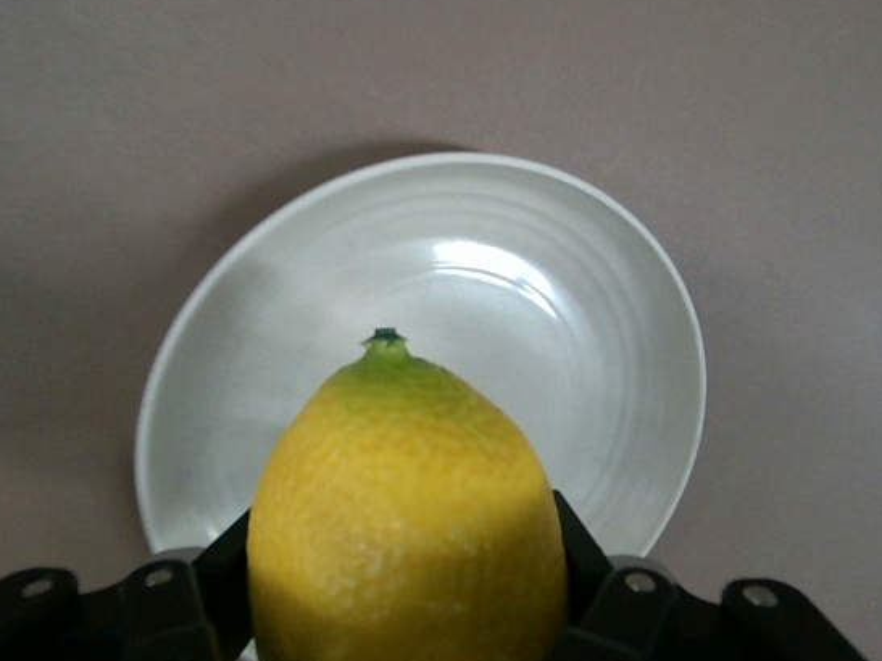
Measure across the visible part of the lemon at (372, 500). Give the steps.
Physical span ≈ 5.8 cm
Edge pixels: (253, 500), (553, 500)
Span in pixels = 553 - 253 = 300 px
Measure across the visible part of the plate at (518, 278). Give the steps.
Physical span ≈ 18.1 cm
Edge pixels: (161, 351), (702, 354)
Span in pixels = √((702 - 161)² + (354 - 351)²) = 541 px
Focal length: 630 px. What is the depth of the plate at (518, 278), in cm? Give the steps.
Distance = focal length × physical span / span in pixels = 630 × 18.1 / 541 = 21.1 cm
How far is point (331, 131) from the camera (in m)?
0.196
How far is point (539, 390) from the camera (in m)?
0.235
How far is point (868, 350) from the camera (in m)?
0.292
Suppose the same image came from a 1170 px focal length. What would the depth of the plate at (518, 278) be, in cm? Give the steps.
Distance = focal length × physical span / span in pixels = 1170 × 18.1 / 541 = 39.1 cm
